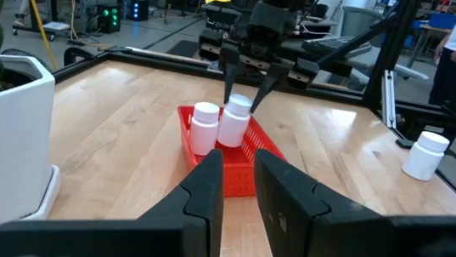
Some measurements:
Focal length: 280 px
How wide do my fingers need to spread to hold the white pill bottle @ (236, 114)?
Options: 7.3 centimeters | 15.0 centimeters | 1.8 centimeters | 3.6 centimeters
3.6 centimeters
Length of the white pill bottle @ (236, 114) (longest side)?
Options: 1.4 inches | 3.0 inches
3.0 inches
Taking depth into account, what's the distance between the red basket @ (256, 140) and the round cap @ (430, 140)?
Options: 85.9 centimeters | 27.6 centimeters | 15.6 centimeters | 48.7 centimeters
27.6 centimeters
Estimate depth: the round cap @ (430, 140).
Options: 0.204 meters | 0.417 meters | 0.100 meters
0.417 meters
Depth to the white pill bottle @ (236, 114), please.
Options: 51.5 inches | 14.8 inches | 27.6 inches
14.8 inches
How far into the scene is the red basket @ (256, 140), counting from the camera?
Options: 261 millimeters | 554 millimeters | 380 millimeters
380 millimeters
